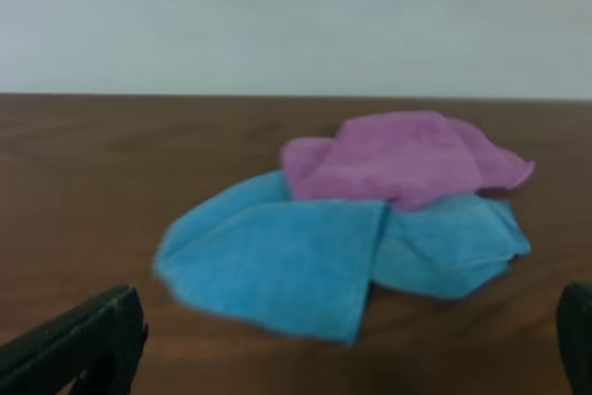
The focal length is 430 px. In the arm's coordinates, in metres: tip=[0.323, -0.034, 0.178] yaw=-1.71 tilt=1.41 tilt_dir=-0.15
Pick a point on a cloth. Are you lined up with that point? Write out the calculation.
Cloth: at (282, 254)
Going straight down, the gripper lands: below the picture
Offset right in the picture ≈ -0.037 m
Offset up in the picture ≈ 0.163 m
Picture right, in the arm's axes = (cos(yaw), sin(yaw)) = (cos(-1.71), sin(-1.71)) = (-0.139, -0.990)
Picture up, in the arm's axes = (-sin(yaw), cos(yaw)) = (0.990, -0.139)
Move = offset right · picture right + offset up · picture up = -0.037 · (-0.139, -0.990) + 0.163 · (0.990, -0.139) = (0.167, 0.014) m
Goal = tip + move = (0.323, -0.034) + (0.167, 0.014) = (0.490, -0.020) m
Length of the move = √(0.167² + 0.014²) = 0.168 m
Lined up (within 0.02 m)? 0.168 ≥ 0.02, so no
